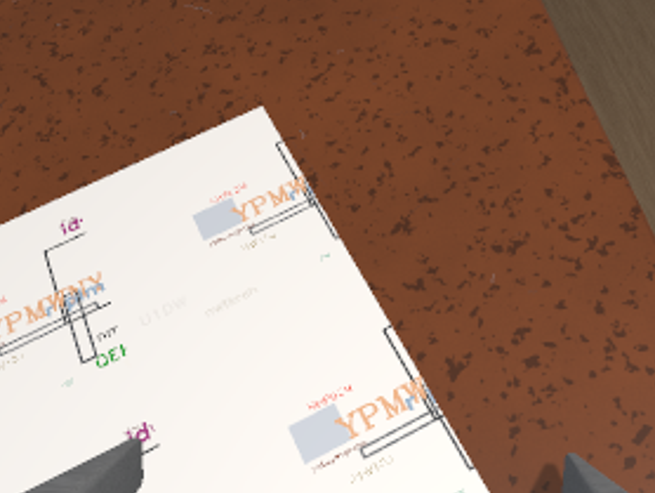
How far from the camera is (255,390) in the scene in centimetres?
20.2

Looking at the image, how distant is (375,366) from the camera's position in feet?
0.649

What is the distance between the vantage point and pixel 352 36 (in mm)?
276

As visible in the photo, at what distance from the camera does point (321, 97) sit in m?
0.261

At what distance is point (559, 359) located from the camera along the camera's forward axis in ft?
0.615

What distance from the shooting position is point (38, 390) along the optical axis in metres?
0.217

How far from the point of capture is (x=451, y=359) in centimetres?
19.4

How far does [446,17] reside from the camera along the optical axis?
271 mm

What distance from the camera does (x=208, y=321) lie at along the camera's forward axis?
21.8cm
